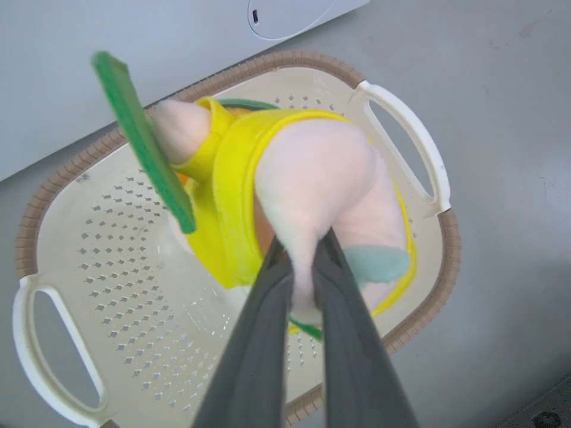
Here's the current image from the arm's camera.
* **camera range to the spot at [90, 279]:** 26.6 centimetres
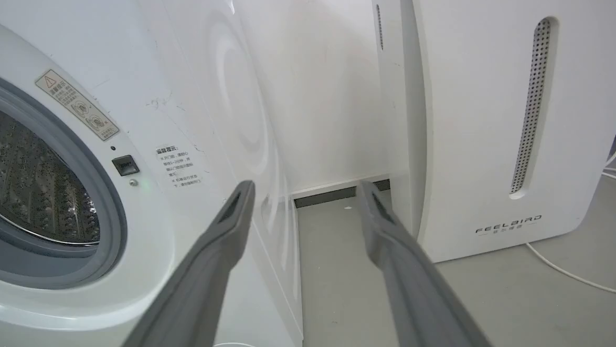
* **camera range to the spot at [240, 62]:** 52.4 centimetres
